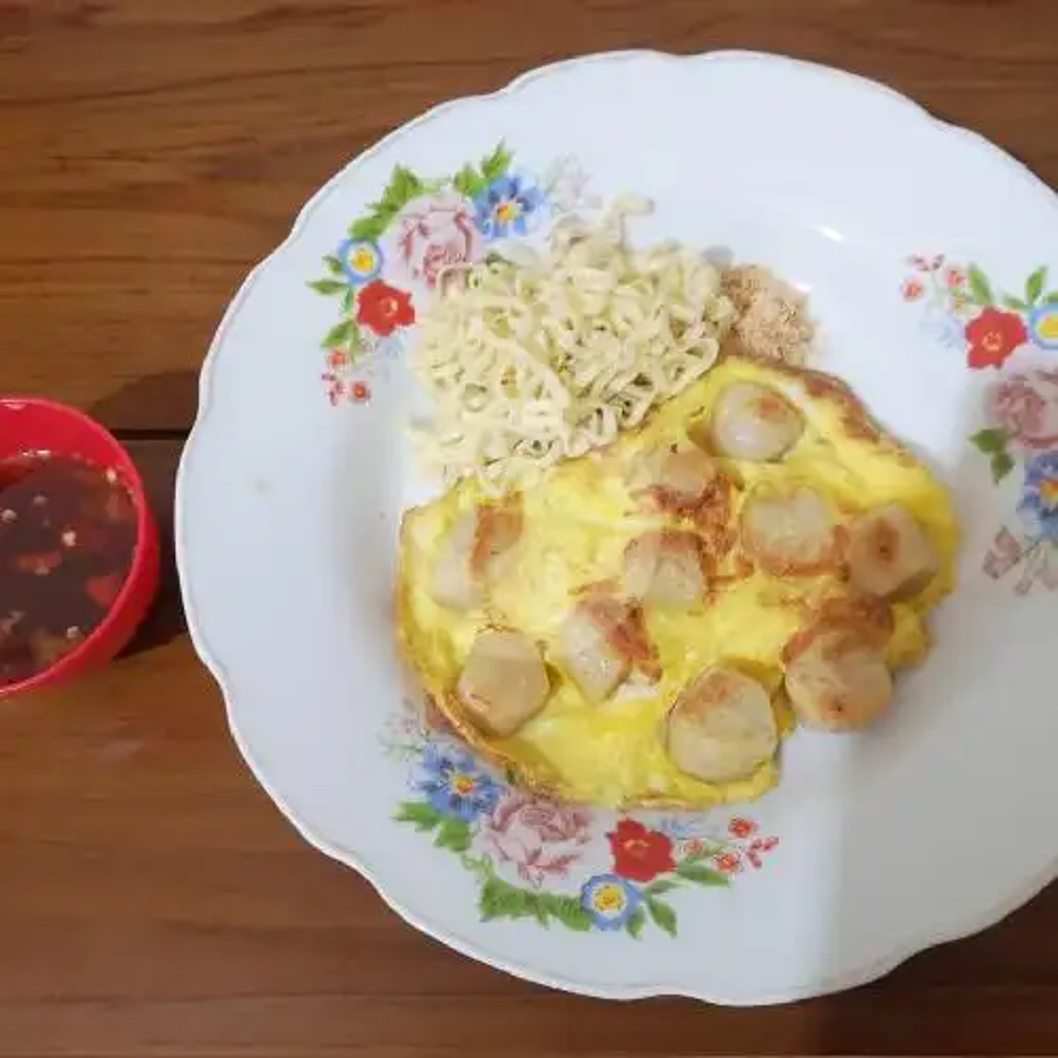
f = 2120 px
Q1. Along the viewing direction, how far away is the omelette at (682, 593) in centimeters? Tell me briefly.
A1. 52.7 cm.

Q2. Along the viewing direction, how far away is the surface at (807, 688) in centimeters? Tell me briefly.
A2. 51.5 cm.

Q3. Along the viewing direction, how far away is the surface at (563, 210) in centimeters? Tell me briefly.
A3. 56.4 cm.

Q4. Along the viewing direction, how far away is the surface at (1029, 41) in centimeters? Tell me briefly.
A4. 59.2 cm.

Q5. Along the viewing direction, how far away is the surface at (511, 614) in centimeters? Tell me briefly.
A5. 53.9 cm.

Q6. how far apart the omelette at (682, 593) and the surface at (563, 210)
Use centimeters. Tell me briefly.
A6. Looks like 11.1 cm.

